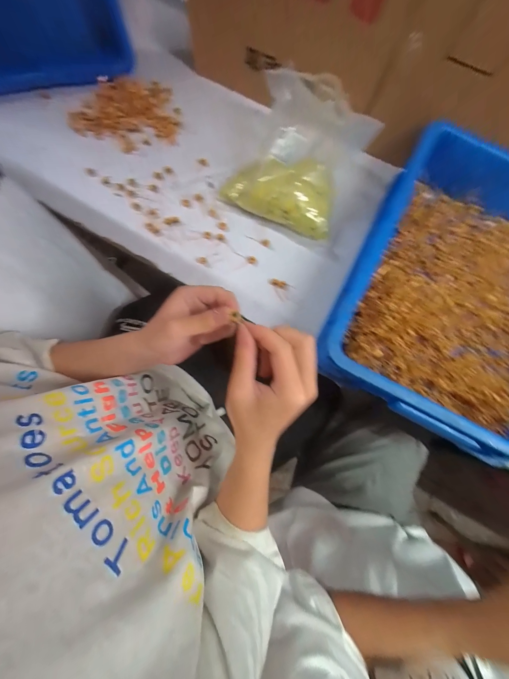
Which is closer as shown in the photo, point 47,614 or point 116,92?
point 47,614

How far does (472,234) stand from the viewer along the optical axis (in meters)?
0.43

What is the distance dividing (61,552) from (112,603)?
1.75 inches

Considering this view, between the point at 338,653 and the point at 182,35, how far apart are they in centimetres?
101.1

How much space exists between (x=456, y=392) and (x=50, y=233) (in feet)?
2.22

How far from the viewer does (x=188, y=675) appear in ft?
0.52

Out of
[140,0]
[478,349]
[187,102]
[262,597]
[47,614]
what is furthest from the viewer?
[140,0]

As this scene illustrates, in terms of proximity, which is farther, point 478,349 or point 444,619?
point 478,349

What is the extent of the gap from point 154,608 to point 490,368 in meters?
0.48

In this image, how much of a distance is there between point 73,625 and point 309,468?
0.47 m

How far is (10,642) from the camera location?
0.378 ft

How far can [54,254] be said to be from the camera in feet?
1.37

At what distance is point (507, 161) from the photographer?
37.9 centimetres

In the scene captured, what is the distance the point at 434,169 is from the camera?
0.41 m

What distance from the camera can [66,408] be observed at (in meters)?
0.22

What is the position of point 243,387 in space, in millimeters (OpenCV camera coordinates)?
(-10, 44, 224)

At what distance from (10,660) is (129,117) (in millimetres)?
643

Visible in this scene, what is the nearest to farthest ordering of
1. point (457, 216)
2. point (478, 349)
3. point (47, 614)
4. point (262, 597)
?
point (47, 614) < point (262, 597) < point (478, 349) < point (457, 216)

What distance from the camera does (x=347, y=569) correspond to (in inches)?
14.42

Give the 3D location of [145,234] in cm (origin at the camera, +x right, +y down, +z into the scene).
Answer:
(-18.0, -17.4, 41.0)

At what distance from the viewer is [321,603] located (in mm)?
277

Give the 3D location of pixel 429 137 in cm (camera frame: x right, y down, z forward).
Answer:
(27.6, -31.9, 39.1)

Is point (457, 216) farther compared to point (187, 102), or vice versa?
point (187, 102)
